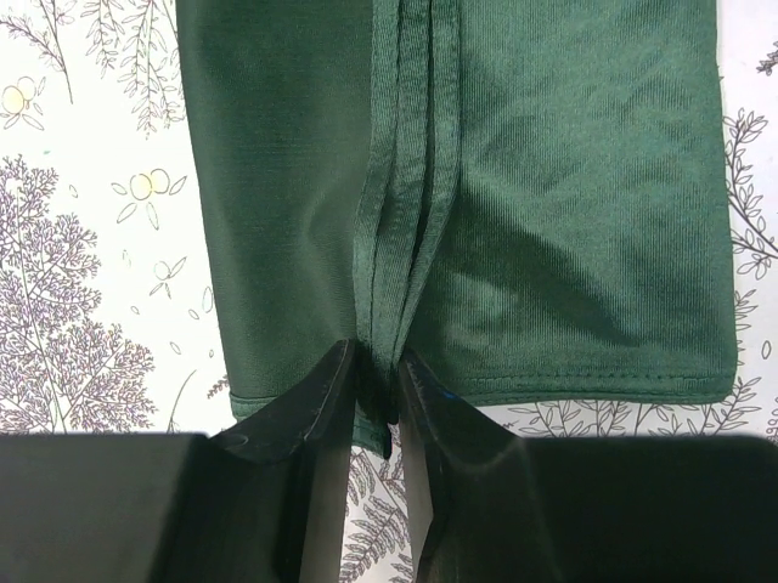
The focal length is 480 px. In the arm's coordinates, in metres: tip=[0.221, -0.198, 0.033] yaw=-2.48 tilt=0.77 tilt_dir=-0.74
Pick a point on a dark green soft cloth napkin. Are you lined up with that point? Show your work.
Dark green soft cloth napkin: at (479, 185)
Where the gripper would land, going straight down: (375, 353)
Offset right in the picture: about 0.031 m
Offset up in the picture: about 0.053 m
Picture right, in the arm's axes = (cos(yaw), sin(yaw)) = (cos(-2.48), sin(-2.48)) = (-0.789, -0.614)
Picture up, in the arm's axes = (-sin(yaw), cos(yaw)) = (0.614, -0.789)
Move = offset right * picture right + offset up * picture up = 0.031 * (-0.789, -0.614) + 0.053 * (0.614, -0.789) = (0.008, -0.061) m
New position = tip + move = (0.221, -0.198) + (0.008, -0.061) = (0.229, -0.259) m
Length of the move = sqrt(0.008^2 + (-0.061)^2) = 0.062 m
Lined up (within 0.02 m)? 0.062 >= 0.02, so no
